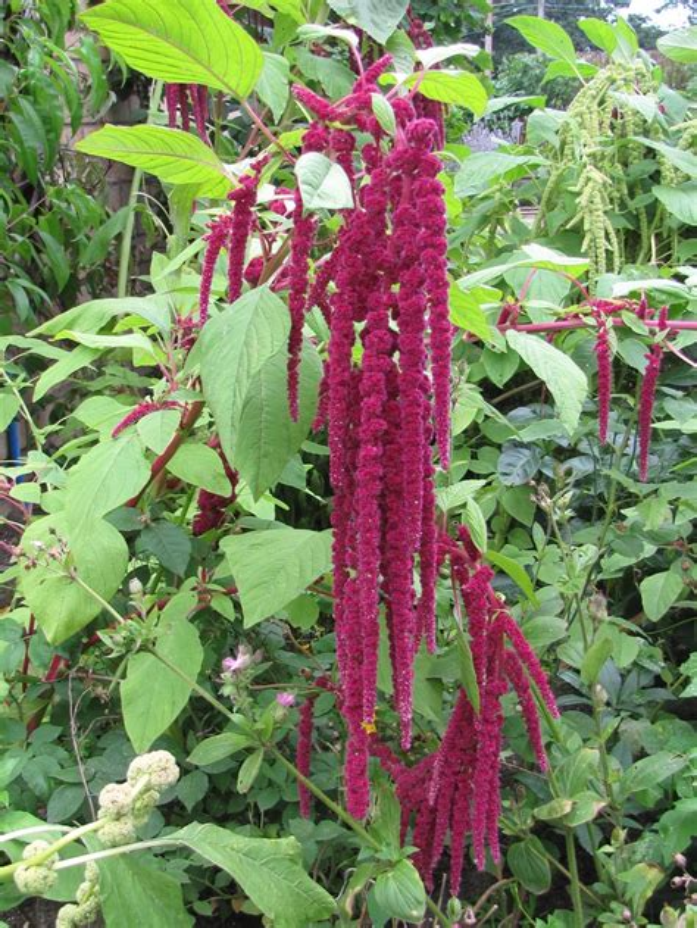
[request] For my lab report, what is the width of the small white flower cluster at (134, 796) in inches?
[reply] 1.1
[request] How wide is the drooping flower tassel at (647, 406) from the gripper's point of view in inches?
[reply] 0.4
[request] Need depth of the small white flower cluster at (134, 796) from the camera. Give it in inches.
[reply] 34.9
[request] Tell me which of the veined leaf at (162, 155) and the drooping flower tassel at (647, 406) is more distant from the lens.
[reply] drooping flower tassel
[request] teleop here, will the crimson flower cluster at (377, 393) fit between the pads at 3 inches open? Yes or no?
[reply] no
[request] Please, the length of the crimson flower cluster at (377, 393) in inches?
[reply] 18.5
